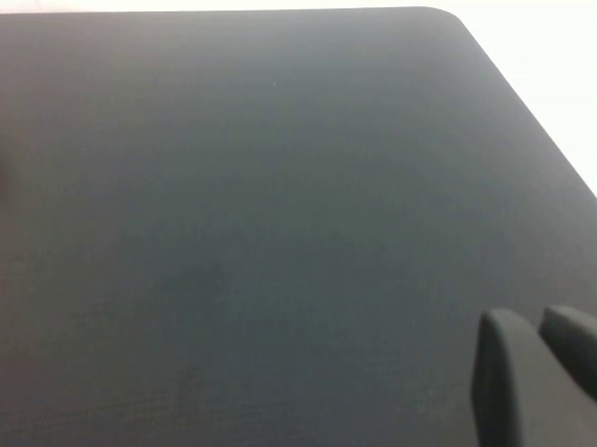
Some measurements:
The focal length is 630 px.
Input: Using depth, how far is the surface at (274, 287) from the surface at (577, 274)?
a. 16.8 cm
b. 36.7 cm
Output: a
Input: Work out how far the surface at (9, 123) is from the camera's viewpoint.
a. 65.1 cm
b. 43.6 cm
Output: b
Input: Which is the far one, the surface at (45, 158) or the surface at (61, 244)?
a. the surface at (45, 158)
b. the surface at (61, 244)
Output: a
